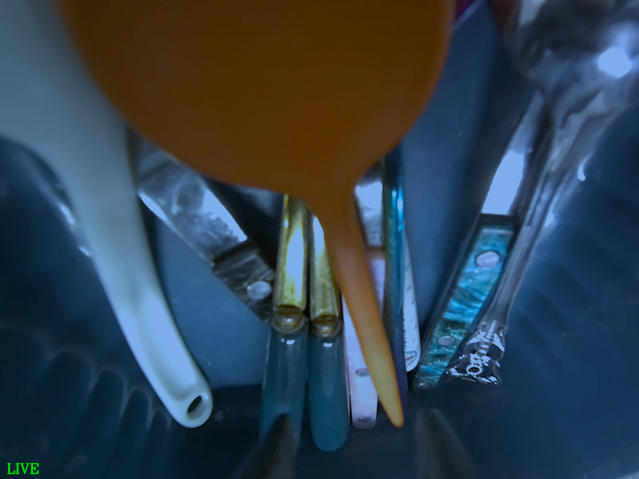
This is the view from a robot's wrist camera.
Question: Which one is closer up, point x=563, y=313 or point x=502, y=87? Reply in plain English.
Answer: Depth-wise, of point x=563, y=313 and point x=502, y=87, the nearer is point x=502, y=87.

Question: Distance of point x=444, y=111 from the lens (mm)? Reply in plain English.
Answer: Point x=444, y=111 has a depth from the camera of 70 mm.

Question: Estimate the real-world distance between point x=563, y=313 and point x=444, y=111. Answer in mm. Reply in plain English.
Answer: Point x=563, y=313 and point x=444, y=111 sit about 95 mm from each other.

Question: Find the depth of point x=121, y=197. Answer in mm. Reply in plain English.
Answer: The camera's distance to point x=121, y=197 comes out to 75 mm.

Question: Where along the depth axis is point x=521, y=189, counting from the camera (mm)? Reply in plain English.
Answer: Point x=521, y=189 sits 73 mm from the camera.

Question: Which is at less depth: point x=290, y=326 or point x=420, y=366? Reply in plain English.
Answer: Between point x=420, y=366 and point x=290, y=326, the nearer to the camera turns out to be point x=290, y=326.

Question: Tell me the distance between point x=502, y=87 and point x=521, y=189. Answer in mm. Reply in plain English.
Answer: Straight-line distance, point x=502, y=87 to point x=521, y=189: 23 mm.

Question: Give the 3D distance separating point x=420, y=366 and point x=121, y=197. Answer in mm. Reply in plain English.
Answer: The distance from point x=420, y=366 to point x=121, y=197 is 123 mm.

